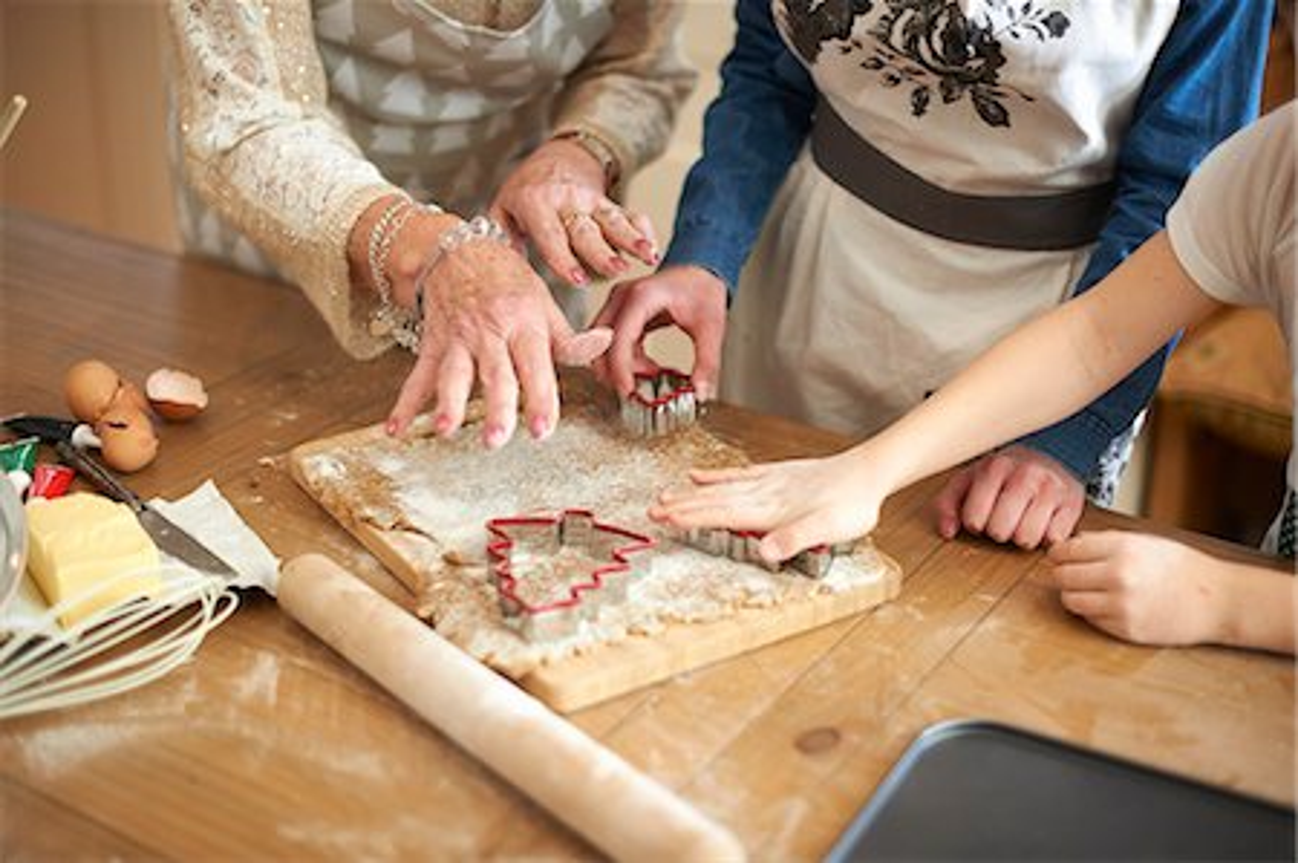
Operator: I want to know how far the block of butter is from the camera. Use m.
Robot: About 1.25 m
Operator: how far away is the red christmas tree cookie cutter near (552, 546) from the wooden cutting board near (598, 659)
Use m.
Robot: About 0.11 m
Operator: What is the distance between the camera and the wooden cutting board (m)?
Robot: About 1.23 m
Operator: is the camera less than 2.4 m away from the metal cookie cutter near (751, 549)
Robot: Yes
Operator: Which one is deeper in the image, the point at (589, 235) or the point at (90, 682)?
Robot: The point at (589, 235)
Operator: How much distance lies between the metal cookie cutter near (751, 549) and the block of butter near (87, 552), point to point (m)?
Robot: About 0.36 m
Operator: How far are the point at (601, 723) and the point at (589, 235) from each other (m)?
Robot: About 0.41 m
Operator: How much is the distance from the point at (90, 682) to the point at (1008, 520) (m)?
Robot: About 0.53 m
